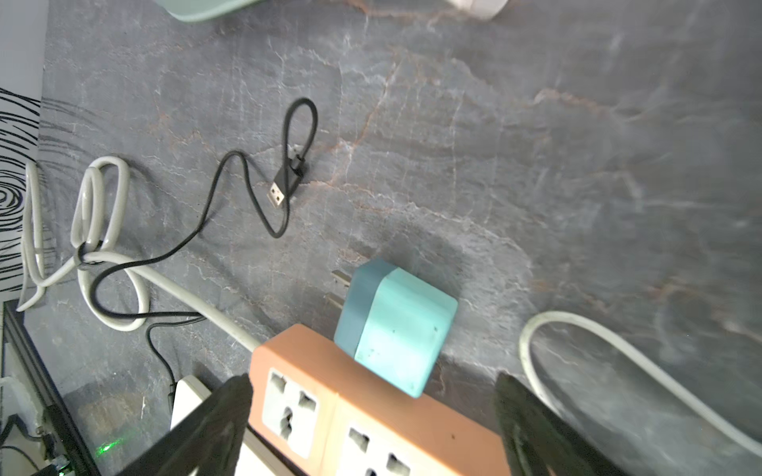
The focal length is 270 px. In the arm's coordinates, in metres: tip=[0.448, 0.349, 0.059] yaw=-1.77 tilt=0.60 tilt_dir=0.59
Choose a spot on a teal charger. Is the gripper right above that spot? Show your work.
Teal charger: at (395, 321)
Spot straight below the gripper: (396, 362)
Error right in the picture ≈ 0.000 m
Error up in the picture ≈ 0.016 m
Picture right, in the arm's axes = (cos(yaw), sin(yaw)) = (cos(-1.77), sin(-1.77)) = (-0.198, -0.980)
Picture up, in the arm's axes = (-sin(yaw), cos(yaw)) = (0.980, -0.198)
Move = error right * picture right + error up * picture up = 0.000 * (-0.198, -0.980) + 0.016 * (0.980, -0.198) = (0.016, -0.003) m
Target = tip + move = (0.448, 0.349) + (0.016, -0.003) = (0.464, 0.346) m
Length of the move = sqrt(0.016^2 + (-0.003)^2) = 0.016 m
Lined up (within 0.02 m)? 0.016 < 0.02, so yes
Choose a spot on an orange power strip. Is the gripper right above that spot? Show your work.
Orange power strip: at (334, 417)
Spot straight below the gripper: (396, 362)
Error right in the picture ≈ -0.030 m
Error up in the picture ≈ -0.030 m
Picture right, in the arm's axes = (cos(yaw), sin(yaw)) = (cos(-1.77), sin(-1.77)) = (-0.198, -0.980)
Picture up, in the arm's axes = (-sin(yaw), cos(yaw)) = (0.980, -0.198)
Move = error right * picture right + error up * picture up = -0.030 * (-0.198, -0.980) + (-0.030) * (0.980, -0.198) = (-0.023, 0.035) m
Target = tip + move = (0.448, 0.349) + (-0.023, 0.035) = (0.425, 0.384) m
Length of the move = sqrt((-0.023)^2 + 0.035^2) = 0.042 m
Lined up (within 0.02 m)? 0.042 >= 0.02, so no
